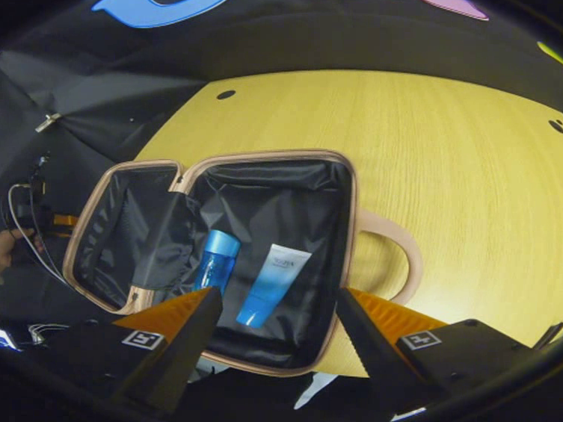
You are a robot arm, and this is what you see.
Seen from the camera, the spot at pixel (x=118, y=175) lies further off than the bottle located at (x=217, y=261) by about 6.2 centimeters.
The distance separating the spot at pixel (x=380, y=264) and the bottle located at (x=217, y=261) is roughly 20.1 centimeters.
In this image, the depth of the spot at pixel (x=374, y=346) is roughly 7.8 centimeters.
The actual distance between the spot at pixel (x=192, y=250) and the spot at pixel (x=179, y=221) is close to 5.1 centimeters.
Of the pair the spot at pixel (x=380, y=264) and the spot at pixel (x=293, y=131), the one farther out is the spot at pixel (x=293, y=131).
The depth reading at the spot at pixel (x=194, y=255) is 28.0 centimeters.
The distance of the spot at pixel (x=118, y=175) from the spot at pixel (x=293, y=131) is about 34.0 centimeters.
